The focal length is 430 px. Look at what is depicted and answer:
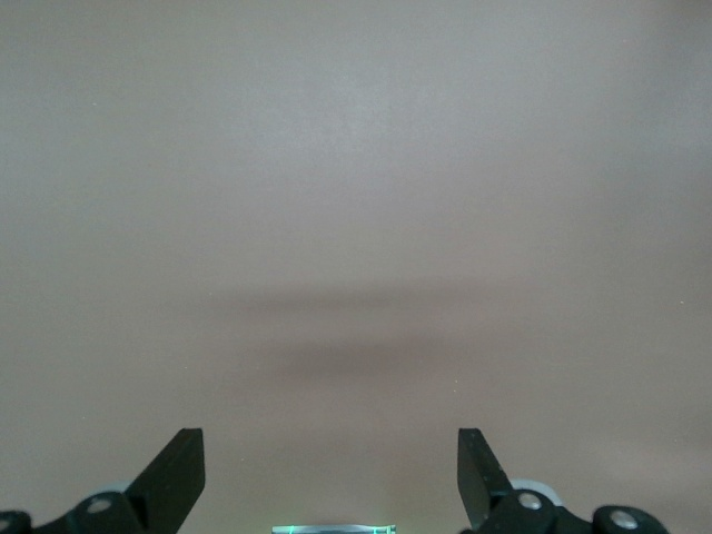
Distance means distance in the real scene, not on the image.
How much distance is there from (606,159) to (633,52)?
132mm

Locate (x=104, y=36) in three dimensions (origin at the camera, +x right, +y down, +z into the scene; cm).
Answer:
(-31.7, -29.2, 53.0)

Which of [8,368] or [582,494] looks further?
[582,494]

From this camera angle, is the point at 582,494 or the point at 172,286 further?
the point at 582,494

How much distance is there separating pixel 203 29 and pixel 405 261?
390mm

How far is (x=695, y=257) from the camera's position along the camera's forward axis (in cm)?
59.7

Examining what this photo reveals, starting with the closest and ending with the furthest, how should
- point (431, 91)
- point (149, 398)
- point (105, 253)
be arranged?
point (431, 91)
point (105, 253)
point (149, 398)

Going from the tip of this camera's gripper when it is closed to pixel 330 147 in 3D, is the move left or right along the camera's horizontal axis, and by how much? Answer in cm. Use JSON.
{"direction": "left", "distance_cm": 2.7}

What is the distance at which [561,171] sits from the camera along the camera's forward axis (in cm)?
57.1

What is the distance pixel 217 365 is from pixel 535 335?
1.514 ft

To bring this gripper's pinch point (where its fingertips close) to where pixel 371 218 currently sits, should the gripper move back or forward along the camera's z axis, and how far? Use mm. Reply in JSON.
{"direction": "forward", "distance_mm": 416}

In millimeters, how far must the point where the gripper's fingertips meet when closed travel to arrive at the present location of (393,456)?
543

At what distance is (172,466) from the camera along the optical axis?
12.6 centimetres

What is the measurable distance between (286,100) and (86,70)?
0.25 m

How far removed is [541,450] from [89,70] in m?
0.82

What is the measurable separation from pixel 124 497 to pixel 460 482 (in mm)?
114

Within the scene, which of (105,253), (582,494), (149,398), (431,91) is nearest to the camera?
(431,91)

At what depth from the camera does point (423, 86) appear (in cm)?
54.6

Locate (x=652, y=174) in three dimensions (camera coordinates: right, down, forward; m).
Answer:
(0.393, -0.131, 0.572)

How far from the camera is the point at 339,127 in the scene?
1.824ft

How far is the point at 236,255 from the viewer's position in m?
0.59

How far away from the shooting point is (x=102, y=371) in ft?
2.04

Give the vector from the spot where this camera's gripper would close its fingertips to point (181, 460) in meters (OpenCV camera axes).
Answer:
(-0.044, -0.004, -0.032)

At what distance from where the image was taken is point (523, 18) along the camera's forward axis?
1.742 feet

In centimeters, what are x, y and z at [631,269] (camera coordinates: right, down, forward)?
(38.1, -0.3, 60.0)

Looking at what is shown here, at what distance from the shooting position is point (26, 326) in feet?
1.99

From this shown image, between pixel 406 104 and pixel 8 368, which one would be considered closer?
pixel 406 104
